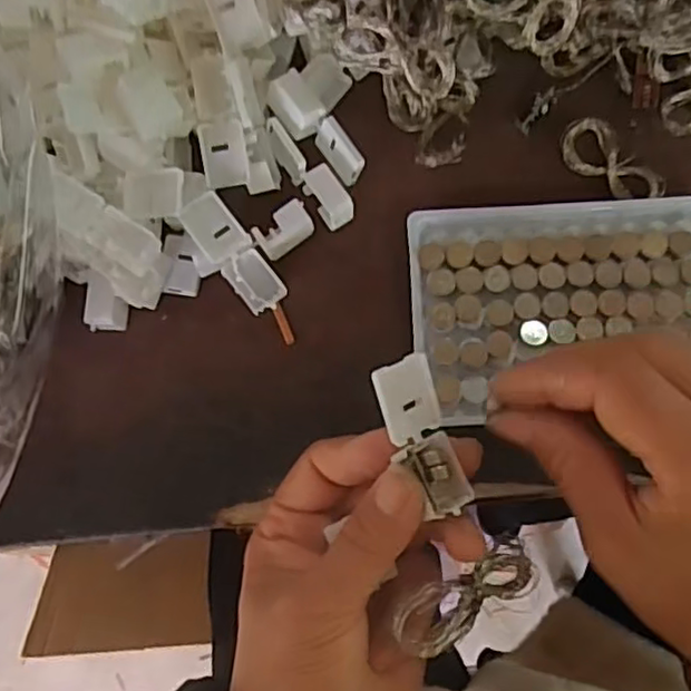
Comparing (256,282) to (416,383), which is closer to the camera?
(416,383)

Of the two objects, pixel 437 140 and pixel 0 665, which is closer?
pixel 437 140

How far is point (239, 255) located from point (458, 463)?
5.39 inches

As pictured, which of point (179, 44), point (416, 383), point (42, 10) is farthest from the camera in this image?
point (179, 44)

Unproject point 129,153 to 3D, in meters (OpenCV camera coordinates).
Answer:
(-0.089, -0.080, 0.302)

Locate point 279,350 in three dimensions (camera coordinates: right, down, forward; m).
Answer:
(-0.030, 0.002, 0.320)

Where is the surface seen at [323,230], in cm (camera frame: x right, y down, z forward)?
(-1.0, -5.3, 32.9)

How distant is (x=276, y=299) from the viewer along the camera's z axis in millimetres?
322

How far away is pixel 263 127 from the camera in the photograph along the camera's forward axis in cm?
32.4

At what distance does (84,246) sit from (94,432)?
0.273 feet

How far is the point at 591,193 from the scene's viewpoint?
0.32 metres

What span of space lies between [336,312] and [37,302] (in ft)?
0.41

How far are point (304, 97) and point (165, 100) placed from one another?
61 mm

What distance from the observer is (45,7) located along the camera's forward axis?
0.29 m

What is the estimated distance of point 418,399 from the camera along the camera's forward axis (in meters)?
0.24

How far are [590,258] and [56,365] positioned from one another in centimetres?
23.8

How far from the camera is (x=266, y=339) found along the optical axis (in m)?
0.32

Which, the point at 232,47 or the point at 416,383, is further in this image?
the point at 232,47

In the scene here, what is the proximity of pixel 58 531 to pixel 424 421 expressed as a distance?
0.18 m

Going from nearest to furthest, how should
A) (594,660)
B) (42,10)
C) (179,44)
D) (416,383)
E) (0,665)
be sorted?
(416,383) → (42,10) → (179,44) → (594,660) → (0,665)

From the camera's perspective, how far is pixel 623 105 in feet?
1.07

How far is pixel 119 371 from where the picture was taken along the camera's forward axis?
326 mm

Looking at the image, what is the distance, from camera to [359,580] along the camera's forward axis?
232 mm
